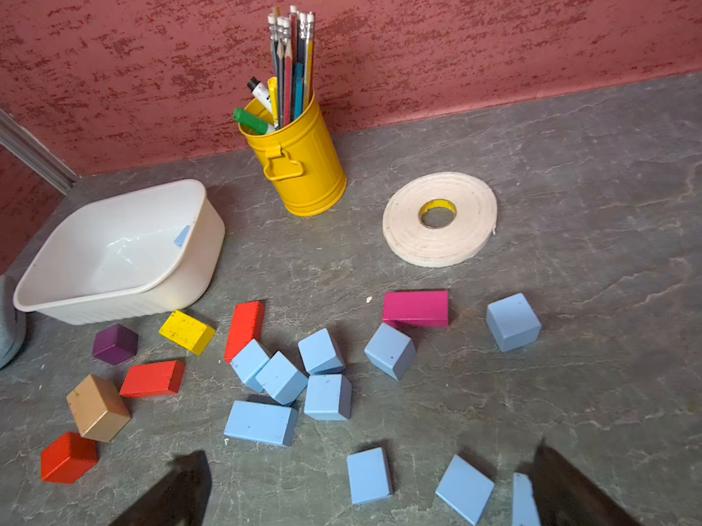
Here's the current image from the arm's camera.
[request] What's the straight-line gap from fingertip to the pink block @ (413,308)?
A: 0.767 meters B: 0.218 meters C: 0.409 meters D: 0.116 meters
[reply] B
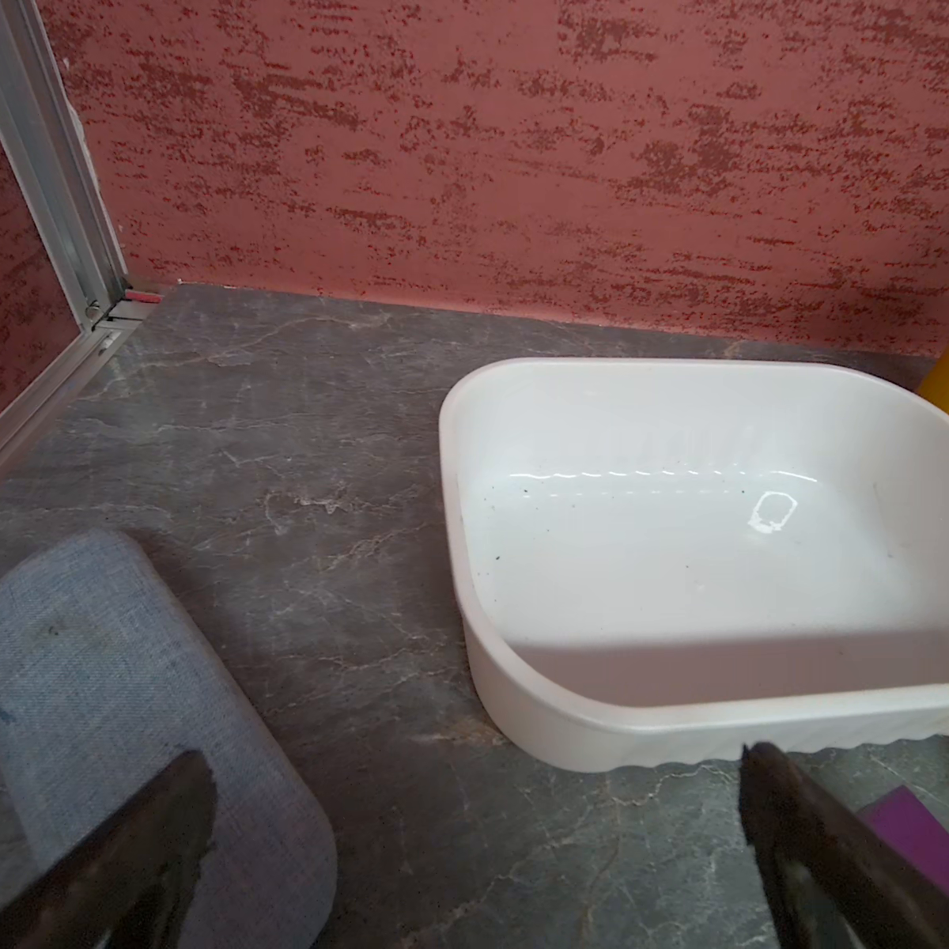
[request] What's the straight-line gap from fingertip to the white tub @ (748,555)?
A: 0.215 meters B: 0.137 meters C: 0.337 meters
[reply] A
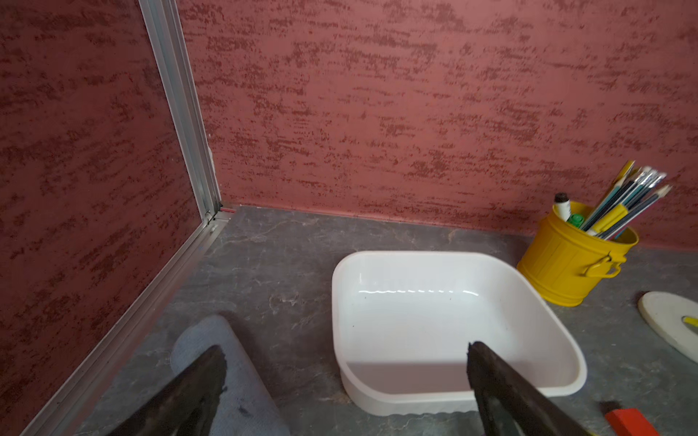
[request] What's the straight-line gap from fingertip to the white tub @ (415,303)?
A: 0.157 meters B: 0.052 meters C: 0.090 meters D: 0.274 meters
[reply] D
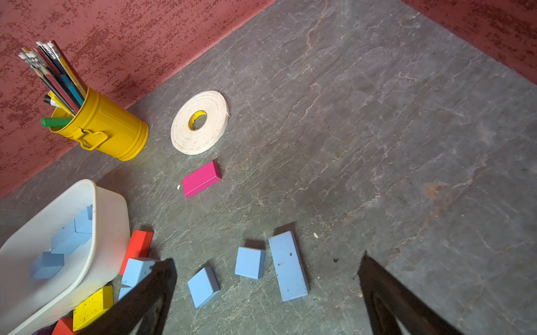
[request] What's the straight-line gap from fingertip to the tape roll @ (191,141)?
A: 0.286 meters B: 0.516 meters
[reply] A
